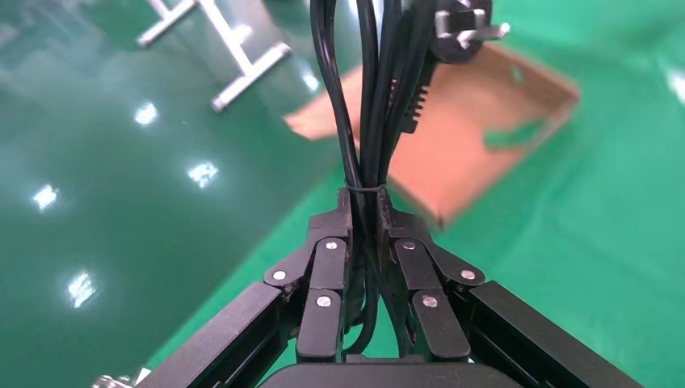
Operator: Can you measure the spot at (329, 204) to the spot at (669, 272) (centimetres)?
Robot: 38.9 cm
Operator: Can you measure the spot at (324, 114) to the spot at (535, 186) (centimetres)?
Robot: 33.7 cm
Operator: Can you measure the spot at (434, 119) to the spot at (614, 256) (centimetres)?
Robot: 27.9 cm
